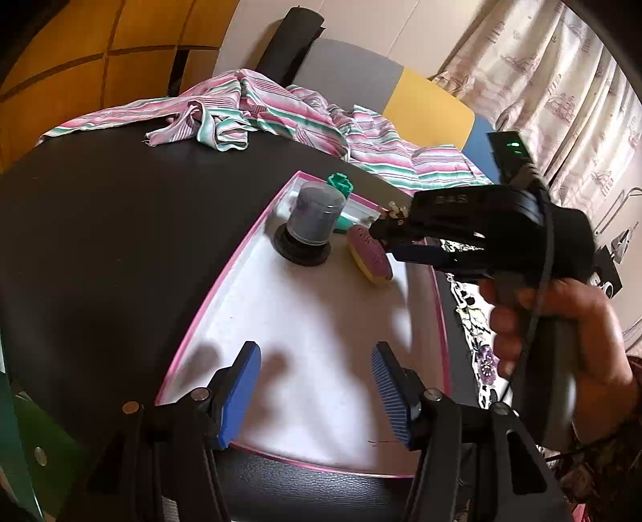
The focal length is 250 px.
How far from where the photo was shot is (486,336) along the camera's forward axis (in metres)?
0.279

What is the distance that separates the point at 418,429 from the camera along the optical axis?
0.065m

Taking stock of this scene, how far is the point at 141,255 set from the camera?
0.579 feet

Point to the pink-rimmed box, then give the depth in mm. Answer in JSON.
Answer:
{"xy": [226, 281], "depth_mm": 168}

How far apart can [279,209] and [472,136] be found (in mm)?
1064

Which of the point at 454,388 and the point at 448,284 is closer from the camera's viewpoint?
the point at 454,388

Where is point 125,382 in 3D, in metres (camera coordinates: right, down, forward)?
(-0.123, 0.066, 0.115)

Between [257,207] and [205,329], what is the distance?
6.47 inches

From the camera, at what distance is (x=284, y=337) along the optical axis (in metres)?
0.180

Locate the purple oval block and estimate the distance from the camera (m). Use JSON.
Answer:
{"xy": [369, 257], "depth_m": 0.240}

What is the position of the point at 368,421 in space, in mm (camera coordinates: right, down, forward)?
(39, 104, 158)

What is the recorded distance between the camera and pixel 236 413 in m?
0.078

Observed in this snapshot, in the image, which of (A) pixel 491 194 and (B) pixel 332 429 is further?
(B) pixel 332 429

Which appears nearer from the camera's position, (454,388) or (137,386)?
(137,386)

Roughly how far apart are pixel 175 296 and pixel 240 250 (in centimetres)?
6.3

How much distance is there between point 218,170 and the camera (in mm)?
295

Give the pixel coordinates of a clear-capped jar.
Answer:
(317, 213)

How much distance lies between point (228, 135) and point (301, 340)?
363mm

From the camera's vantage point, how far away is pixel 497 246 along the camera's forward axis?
120 millimetres

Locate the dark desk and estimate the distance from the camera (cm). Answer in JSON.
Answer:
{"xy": [120, 241], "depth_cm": 17.5}

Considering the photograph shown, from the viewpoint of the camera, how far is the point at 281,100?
491 millimetres
